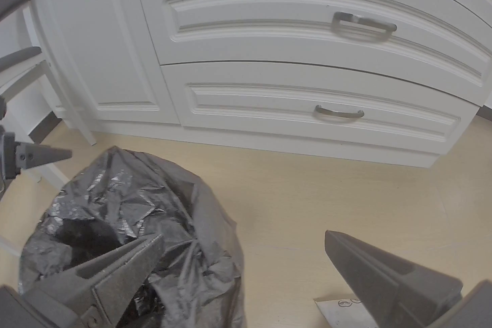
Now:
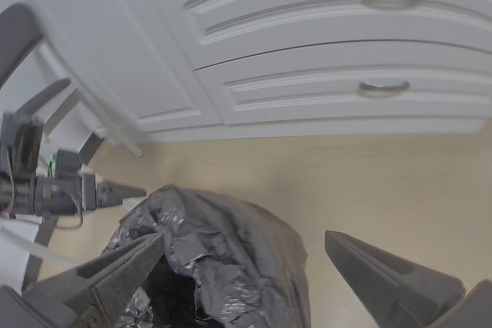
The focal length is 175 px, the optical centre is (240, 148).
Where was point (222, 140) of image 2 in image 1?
[177, 142]
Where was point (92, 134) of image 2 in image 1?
[51, 113]
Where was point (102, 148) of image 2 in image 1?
[58, 130]
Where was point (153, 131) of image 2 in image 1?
[110, 121]
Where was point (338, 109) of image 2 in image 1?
[292, 128]
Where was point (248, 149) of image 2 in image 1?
[201, 154]
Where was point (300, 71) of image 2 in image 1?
[261, 85]
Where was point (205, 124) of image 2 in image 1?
[162, 123]
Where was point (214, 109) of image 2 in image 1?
[173, 108]
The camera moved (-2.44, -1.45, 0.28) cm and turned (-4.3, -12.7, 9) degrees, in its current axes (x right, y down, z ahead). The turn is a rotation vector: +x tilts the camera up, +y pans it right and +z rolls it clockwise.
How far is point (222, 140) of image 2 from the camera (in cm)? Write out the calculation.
In image 1: (177, 142)
Lens distortion: small
Corrected for the turn = (177, 142) rotated by (4.3, 12.7, -9) degrees = (217, 136)
Disparity in x = 217 - 222 = -5 px, too small to triangulate
Depth ≈ 58.9 cm
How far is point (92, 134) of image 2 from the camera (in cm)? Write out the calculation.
In image 1: (51, 113)
Lens distortion: too large to triangulate
Depth ≈ 92.5 cm
